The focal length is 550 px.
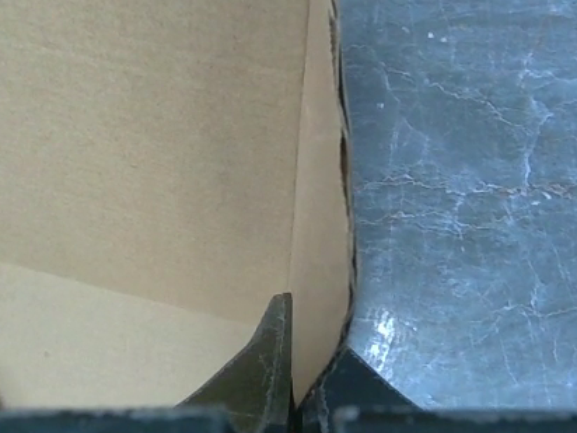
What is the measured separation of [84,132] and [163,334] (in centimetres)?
11.8

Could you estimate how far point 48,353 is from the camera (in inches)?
11.61

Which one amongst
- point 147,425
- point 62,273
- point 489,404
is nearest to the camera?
point 147,425

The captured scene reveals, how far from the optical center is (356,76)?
0.941 feet

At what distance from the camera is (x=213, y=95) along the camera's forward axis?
0.302 m

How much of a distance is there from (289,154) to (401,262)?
83 millimetres

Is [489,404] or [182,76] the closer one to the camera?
[489,404]

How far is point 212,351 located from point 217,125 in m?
0.121

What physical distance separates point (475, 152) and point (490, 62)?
0.047 metres

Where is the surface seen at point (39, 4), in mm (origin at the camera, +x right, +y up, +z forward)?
(-138, 117, 311)

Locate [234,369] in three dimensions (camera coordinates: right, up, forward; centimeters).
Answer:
(-0.9, -2.6, 9.4)

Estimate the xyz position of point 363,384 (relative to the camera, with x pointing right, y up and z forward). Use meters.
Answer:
(0.012, -0.027, 0.087)

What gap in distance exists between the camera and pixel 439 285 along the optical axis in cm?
27.9

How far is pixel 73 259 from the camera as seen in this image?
0.990ft

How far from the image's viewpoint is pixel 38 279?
0.302 m

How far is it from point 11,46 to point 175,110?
10.0 centimetres

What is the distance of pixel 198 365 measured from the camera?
11.34 inches

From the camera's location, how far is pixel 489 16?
0.927 ft

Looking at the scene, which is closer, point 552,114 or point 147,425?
point 147,425

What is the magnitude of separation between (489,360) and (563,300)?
49mm

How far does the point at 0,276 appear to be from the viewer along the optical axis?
30.4cm

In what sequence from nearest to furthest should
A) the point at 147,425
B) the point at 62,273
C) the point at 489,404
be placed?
the point at 147,425 → the point at 489,404 → the point at 62,273

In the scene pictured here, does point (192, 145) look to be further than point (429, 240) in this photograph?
Yes
